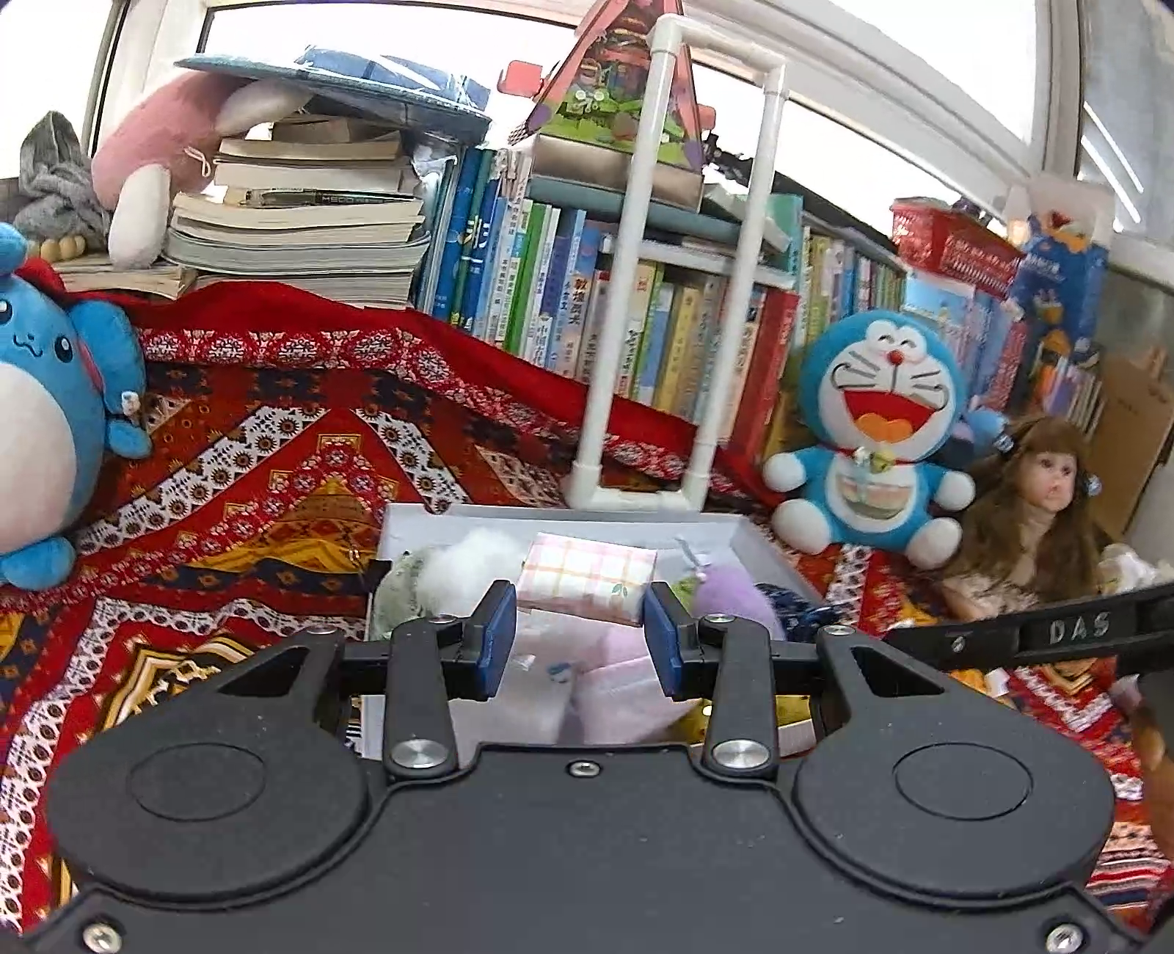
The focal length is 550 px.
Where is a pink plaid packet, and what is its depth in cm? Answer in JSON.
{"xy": [569, 574], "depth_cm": 16.4}
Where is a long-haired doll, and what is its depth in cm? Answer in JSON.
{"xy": [1029, 548], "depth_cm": 40.3}
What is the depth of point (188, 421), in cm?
33.4
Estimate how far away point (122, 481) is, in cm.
31.7
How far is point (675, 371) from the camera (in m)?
0.533
